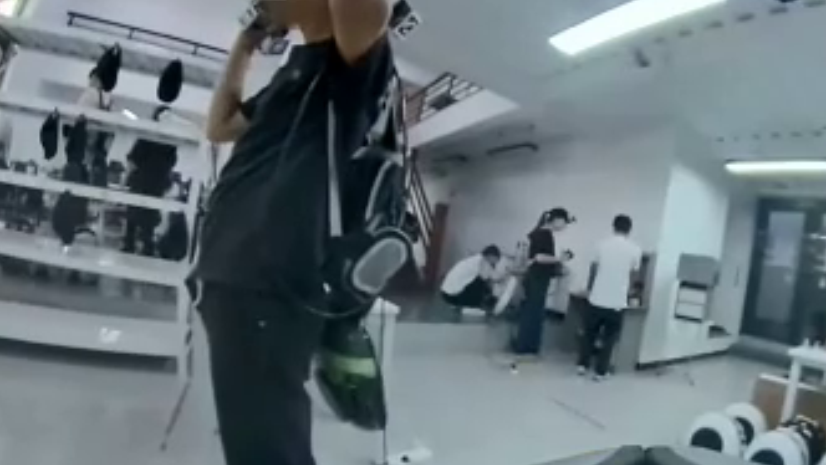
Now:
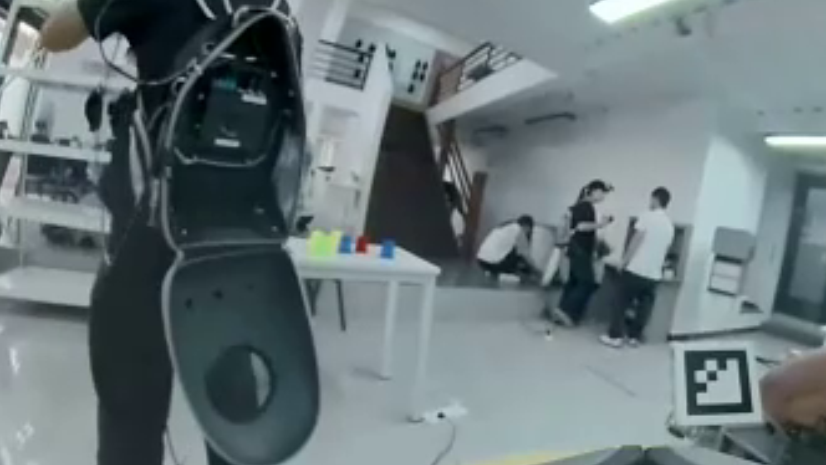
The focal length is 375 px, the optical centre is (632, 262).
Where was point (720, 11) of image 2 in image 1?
[677, 42]
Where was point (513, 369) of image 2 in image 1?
[479, 406]
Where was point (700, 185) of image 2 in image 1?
[663, 211]
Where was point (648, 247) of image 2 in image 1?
[611, 275]
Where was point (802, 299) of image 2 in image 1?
[768, 320]
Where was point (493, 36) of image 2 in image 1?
[454, 66]
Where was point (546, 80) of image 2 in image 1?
[507, 110]
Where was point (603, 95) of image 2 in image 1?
[564, 125]
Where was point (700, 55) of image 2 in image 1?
[659, 85]
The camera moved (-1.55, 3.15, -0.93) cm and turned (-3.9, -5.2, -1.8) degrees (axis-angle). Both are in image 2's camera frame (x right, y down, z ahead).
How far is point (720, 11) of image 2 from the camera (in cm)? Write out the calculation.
Same point in image 1: (677, 42)
Lens distortion: too large to triangulate
Depth by eye ≈ 238.5 cm
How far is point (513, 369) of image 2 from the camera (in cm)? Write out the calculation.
Same point in image 1: (479, 406)
Lens distortion: too large to triangulate
Depth by eye ≈ 244.2 cm
